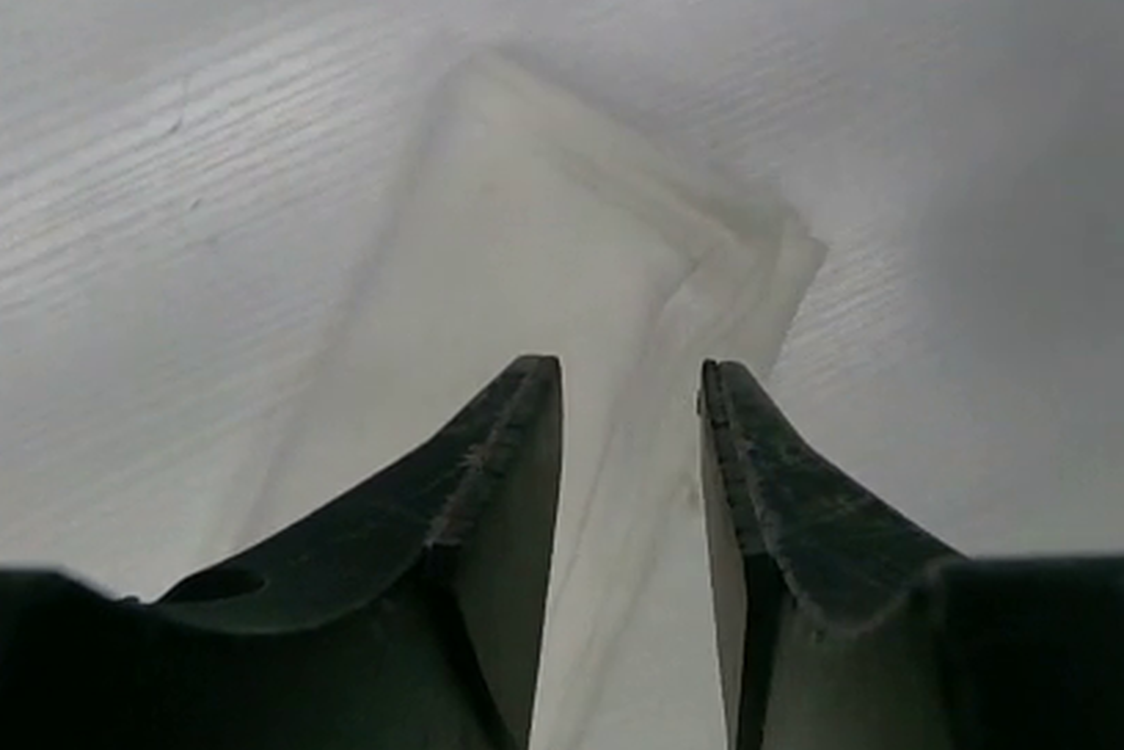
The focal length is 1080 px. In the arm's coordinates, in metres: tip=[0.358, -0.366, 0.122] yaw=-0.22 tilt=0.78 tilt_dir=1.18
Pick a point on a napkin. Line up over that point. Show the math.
Napkin: pixel (585, 232)
Where the gripper would land: (571, 274)
Offset right in the image ≈ 0.004 m
Offset up in the image ≈ 0.010 m
Image right, in the arm's axes = (cos(yaw), sin(yaw)) = (cos(-0.22), sin(-0.22)) = (0.976, -0.218)
Image up, in the arm's axes = (-sin(yaw), cos(yaw)) = (0.218, 0.976)
Move = offset right · image right + offset up · image up = 0.004 · (0.976, -0.218) + 0.010 · (0.218, 0.976) = (0.006, 0.009) m
Target = tip + move = (0.358, -0.366) + (0.006, 0.009) = (0.364, -0.357) m
Distance to move = √(0.006² + 0.009²) = 0.011 m
Already lined up (within 0.02 m)? 0.011 < 0.02, so yes
